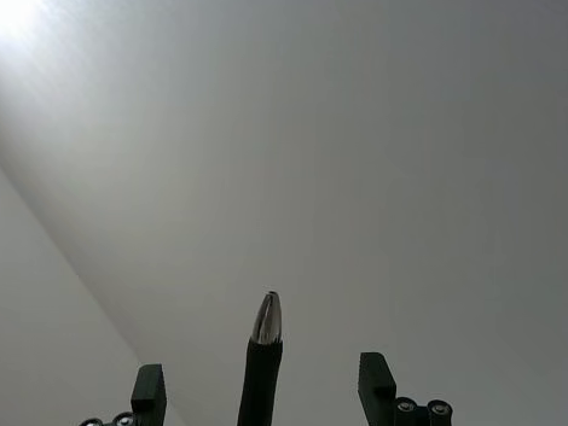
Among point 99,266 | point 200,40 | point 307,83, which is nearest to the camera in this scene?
point 307,83

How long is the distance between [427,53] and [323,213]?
16.2 cm

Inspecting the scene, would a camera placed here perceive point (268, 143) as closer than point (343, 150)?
No

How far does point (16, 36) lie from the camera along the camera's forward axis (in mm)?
649

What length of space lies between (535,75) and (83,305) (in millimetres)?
841

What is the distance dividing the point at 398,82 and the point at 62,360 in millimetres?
772

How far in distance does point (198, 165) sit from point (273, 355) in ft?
1.262

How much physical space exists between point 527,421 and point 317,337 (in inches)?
7.98

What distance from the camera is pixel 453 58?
0.301m

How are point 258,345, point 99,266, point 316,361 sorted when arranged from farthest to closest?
point 99,266
point 316,361
point 258,345

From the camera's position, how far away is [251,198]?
1.562 ft

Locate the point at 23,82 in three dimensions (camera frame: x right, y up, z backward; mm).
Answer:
(-391, 197, -696)

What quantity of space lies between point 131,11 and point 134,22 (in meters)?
0.010

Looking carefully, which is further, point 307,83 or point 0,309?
point 0,309

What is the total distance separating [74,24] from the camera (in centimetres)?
54.8

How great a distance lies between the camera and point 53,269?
2.918ft

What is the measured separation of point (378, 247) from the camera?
40.2cm

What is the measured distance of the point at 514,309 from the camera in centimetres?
35.0

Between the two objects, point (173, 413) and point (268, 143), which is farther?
point (173, 413)

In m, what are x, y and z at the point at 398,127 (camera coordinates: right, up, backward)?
(0.080, 0.060, -0.344)

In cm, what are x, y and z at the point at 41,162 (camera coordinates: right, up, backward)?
(-41.2, 8.7, -78.5)

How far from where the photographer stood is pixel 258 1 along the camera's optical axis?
0.371 meters

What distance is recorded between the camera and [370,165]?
0.373 meters
